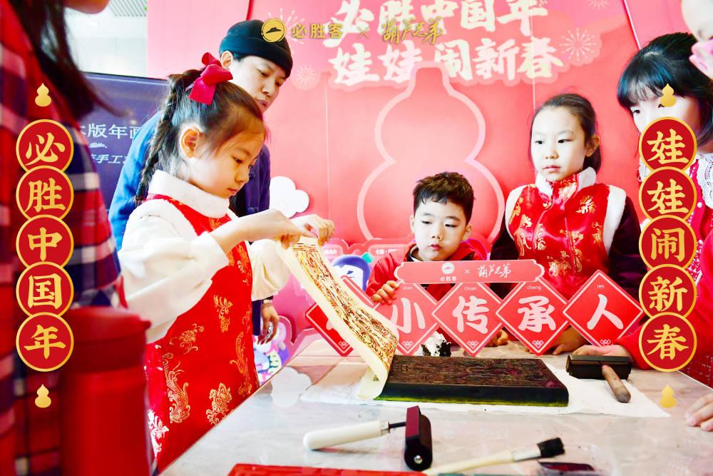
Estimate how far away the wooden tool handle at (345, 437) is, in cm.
70.3
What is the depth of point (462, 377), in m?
0.91
